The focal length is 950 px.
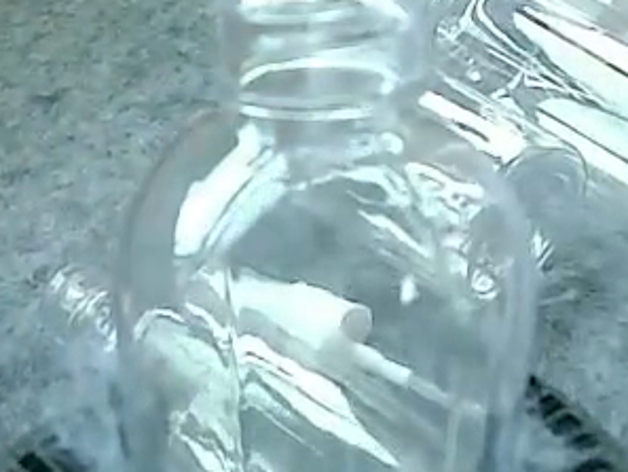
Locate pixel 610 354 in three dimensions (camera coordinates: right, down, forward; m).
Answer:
(0.064, 0.026, 0.217)

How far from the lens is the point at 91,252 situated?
24.8cm

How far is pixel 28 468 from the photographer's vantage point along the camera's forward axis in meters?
0.11

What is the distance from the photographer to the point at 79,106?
0.940 feet

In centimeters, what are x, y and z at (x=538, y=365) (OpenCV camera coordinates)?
(4.9, 2.8, 21.6)

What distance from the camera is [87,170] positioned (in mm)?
268

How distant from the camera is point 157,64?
0.973ft

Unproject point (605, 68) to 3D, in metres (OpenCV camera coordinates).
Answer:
(0.077, -0.045, 0.268)

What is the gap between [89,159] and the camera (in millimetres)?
271

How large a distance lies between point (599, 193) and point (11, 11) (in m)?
0.20

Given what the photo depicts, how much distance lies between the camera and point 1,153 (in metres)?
0.28

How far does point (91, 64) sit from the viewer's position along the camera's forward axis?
300 mm

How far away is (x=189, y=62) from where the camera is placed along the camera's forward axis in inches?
11.64
